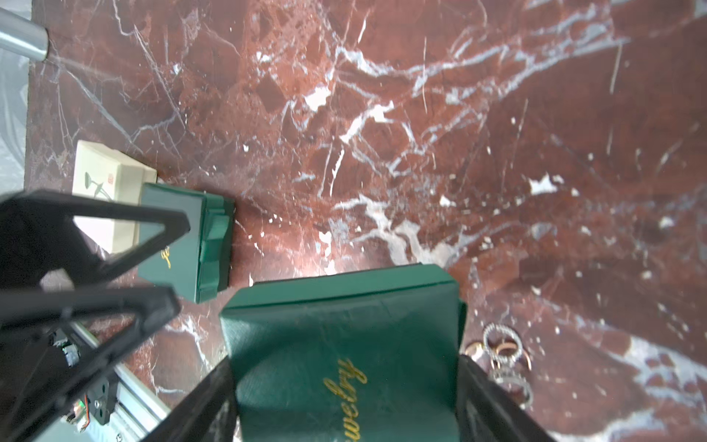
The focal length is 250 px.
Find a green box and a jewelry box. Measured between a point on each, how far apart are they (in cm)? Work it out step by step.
Green box: at (344, 344), depth ≈ 8.6 cm
Jewelry box: at (344, 306), depth ≈ 8.5 cm
Offset across the image ≈ 1.2 cm
Depth offset = 8.6 - 8.5 = 0.1 cm
Straight-line distance = √(offset across the image² + depth offset²) = √(1.2² + 0.1²) = 1.2 cm
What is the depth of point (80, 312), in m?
0.09
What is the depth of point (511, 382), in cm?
14.7
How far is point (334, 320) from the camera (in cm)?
8.5
